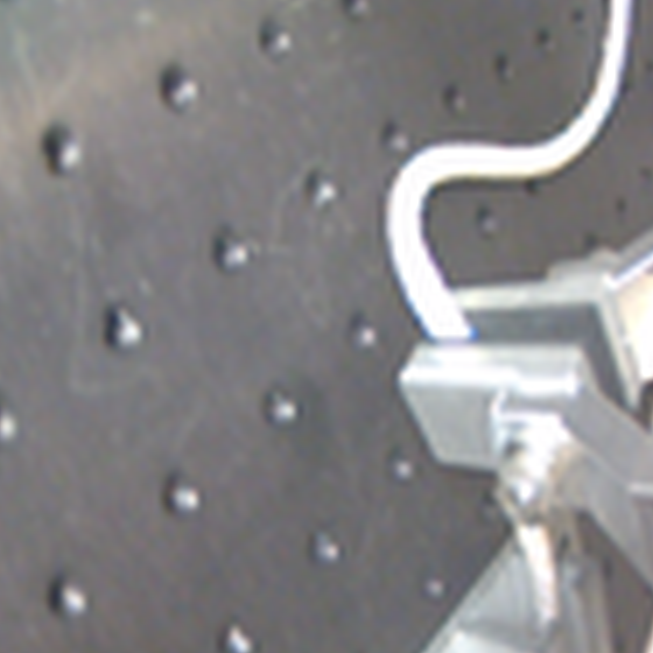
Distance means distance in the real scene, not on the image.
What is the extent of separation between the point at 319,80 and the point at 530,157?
0.229 ft

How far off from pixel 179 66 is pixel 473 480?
0.341 ft

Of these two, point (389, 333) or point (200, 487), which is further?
point (389, 333)

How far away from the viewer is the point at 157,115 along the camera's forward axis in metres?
0.130

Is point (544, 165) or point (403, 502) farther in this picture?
point (544, 165)

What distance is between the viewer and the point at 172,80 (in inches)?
5.37

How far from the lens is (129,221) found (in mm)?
126

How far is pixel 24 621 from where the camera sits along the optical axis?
11.1 cm

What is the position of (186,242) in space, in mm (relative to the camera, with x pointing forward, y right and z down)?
(133, -25, -12)

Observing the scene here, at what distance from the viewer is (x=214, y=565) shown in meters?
0.135

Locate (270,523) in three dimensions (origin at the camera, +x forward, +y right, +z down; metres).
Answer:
(0.143, -0.011, 0.029)

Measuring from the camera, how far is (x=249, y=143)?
0.469ft

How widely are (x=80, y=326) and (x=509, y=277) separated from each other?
118 millimetres

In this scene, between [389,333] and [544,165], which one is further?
[544,165]

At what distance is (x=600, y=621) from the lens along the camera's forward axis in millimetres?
172

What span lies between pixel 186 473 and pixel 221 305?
24 millimetres

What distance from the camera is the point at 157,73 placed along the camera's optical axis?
13.1cm
